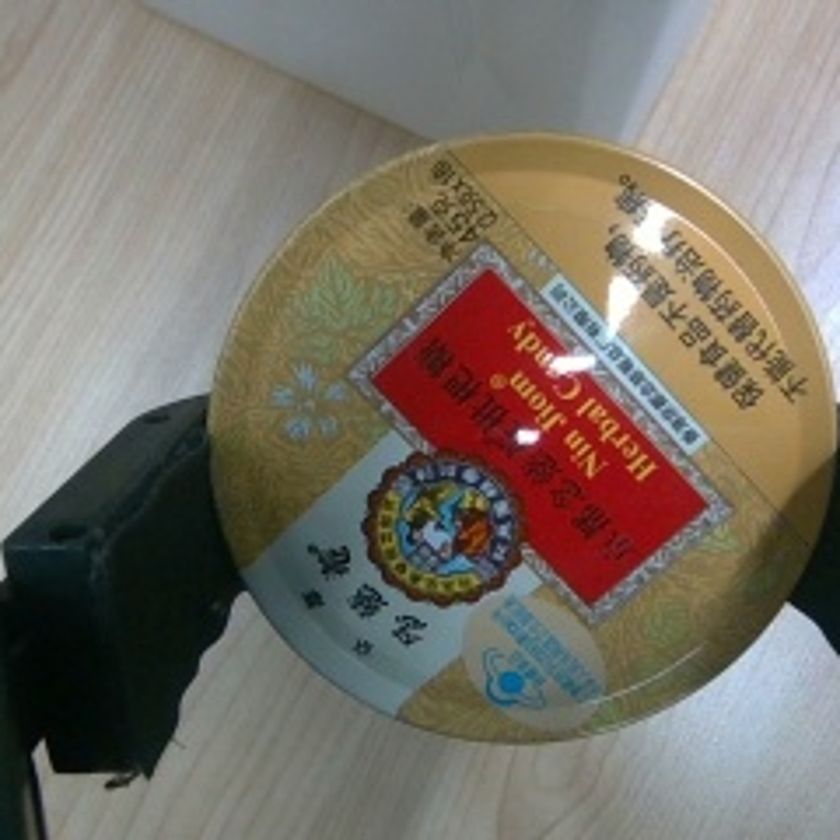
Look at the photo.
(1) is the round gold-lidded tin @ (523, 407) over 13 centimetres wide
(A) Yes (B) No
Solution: (B)
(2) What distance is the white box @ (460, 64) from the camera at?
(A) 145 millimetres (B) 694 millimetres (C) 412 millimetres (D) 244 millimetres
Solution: (A)
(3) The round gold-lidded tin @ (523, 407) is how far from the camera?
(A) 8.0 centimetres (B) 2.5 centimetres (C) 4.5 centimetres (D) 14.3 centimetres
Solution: (A)
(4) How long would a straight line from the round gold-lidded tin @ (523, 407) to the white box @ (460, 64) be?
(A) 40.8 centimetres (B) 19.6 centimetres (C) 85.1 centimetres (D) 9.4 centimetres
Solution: (D)
